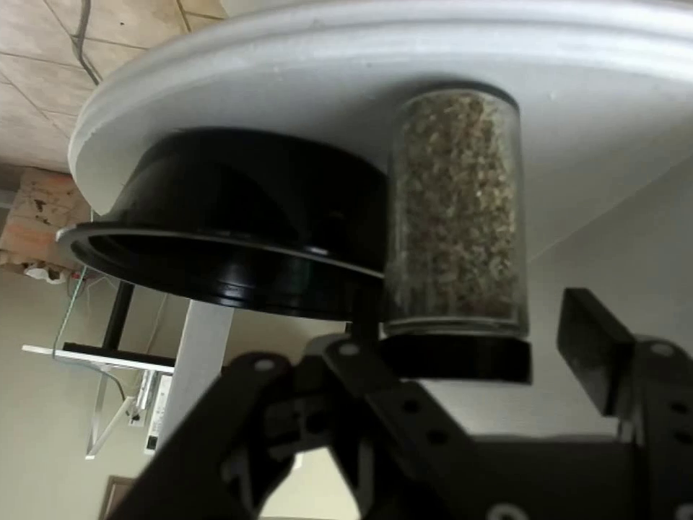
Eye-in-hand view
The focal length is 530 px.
If you measured from the camera, how much farther would the round black bowl at (254, 181) be than the black cap at (456, 358)? 65 millimeters
So how far away from us is the top white round-edged shelf board at (600, 119) in this picture? 174 millimeters
Give me the range from the camera to the point at (466, 31). 156 millimeters
Would you say the point at (28, 247) sits under 1900 millimeters away from the camera? no
the point at (181, 456) further than 200 millimeters from cam no
Which of the point at (418, 328) and the point at (37, 179) is the camera farther from? the point at (37, 179)
distance camera the point at (201, 441) 93 millimeters
Please verify whether the lens is less than 1000 millimeters from the point at (61, 160). no
